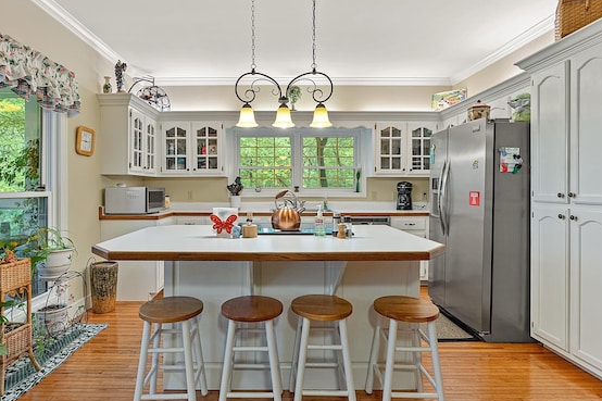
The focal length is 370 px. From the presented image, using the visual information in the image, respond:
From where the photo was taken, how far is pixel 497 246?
114 inches

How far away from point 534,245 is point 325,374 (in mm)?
1823

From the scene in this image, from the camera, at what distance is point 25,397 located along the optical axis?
1.97 metres

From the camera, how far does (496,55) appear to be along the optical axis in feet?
13.1

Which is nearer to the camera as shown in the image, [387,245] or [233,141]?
[387,245]

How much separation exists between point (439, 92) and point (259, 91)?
235cm

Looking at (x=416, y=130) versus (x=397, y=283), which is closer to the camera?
(x=397, y=283)

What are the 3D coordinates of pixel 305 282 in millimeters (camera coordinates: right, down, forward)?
(25, 458, 2071)

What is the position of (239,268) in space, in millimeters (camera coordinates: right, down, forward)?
(-339, 377, 2015)

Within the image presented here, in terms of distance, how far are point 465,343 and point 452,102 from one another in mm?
2963

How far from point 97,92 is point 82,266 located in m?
1.75

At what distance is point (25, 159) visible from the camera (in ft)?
9.09

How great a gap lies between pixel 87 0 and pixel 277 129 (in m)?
2.66

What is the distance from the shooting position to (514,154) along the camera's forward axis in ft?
9.29

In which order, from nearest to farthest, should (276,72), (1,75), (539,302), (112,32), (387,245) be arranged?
1. (387,245)
2. (1,75)
3. (539,302)
4. (112,32)
5. (276,72)

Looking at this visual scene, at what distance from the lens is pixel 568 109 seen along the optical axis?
7.94 ft

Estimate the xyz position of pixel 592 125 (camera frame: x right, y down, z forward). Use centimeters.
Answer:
(171, -44, 224)

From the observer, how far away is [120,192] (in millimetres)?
3747

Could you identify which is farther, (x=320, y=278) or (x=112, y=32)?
(x=112, y=32)

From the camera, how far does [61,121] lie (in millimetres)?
3079

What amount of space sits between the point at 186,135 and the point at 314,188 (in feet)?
5.98

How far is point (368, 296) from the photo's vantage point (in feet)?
6.82

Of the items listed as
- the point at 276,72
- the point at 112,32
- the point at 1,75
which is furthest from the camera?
the point at 276,72
